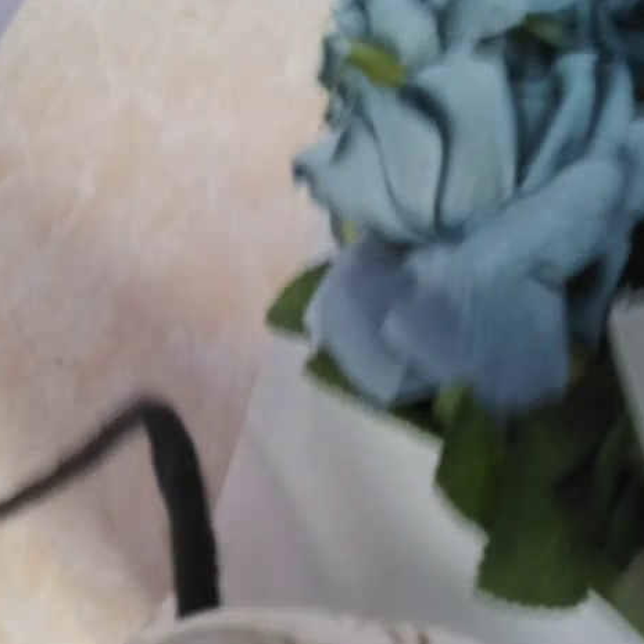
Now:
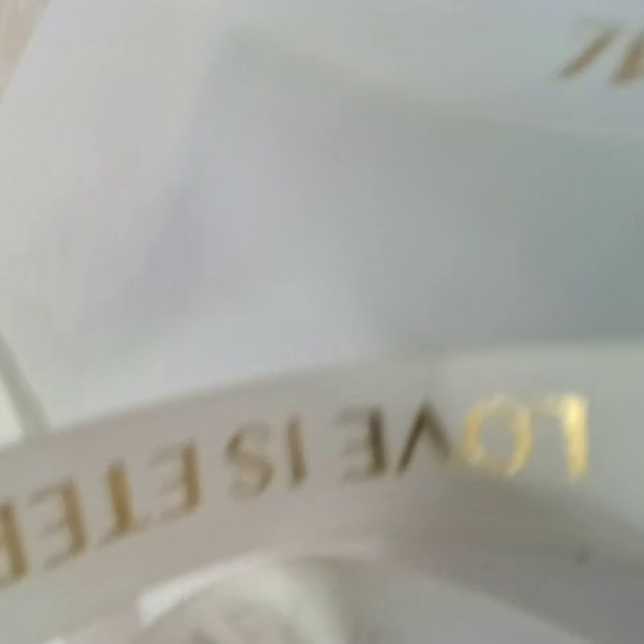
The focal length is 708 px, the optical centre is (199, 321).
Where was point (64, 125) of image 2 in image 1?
out of view
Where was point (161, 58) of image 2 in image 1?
out of view
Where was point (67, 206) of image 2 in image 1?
out of view
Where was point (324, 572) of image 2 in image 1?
out of view
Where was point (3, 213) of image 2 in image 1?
out of view
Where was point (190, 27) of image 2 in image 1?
out of view
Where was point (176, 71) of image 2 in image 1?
out of view
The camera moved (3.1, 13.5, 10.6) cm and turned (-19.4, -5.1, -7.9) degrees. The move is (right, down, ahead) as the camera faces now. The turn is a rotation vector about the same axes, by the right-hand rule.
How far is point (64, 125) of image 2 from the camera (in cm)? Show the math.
In image 1: out of view, so can't triangulate
Depth by eye ≈ 21.6 cm
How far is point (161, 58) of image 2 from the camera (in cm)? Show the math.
In image 1: out of view, so can't triangulate
Depth by eye ≈ 18.8 cm
